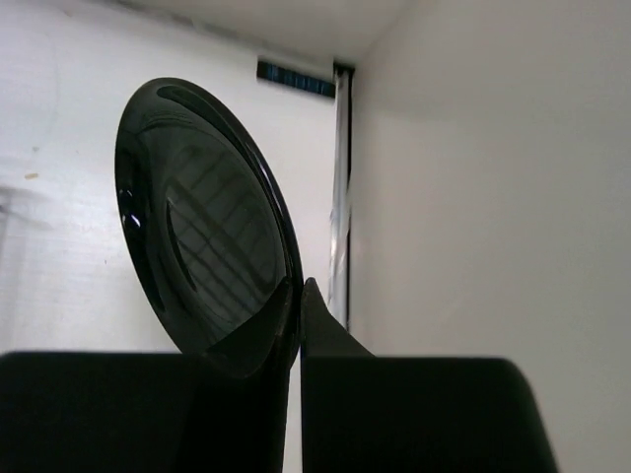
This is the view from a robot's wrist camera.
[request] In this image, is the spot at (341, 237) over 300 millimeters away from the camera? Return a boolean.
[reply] True
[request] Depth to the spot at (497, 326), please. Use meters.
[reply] 0.295 meters
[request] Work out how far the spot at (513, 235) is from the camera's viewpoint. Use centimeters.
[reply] 28.8 centimeters
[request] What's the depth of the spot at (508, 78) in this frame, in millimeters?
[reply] 301 millimeters
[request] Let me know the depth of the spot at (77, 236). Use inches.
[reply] 15.0 inches
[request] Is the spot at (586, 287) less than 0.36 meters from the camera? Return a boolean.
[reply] True
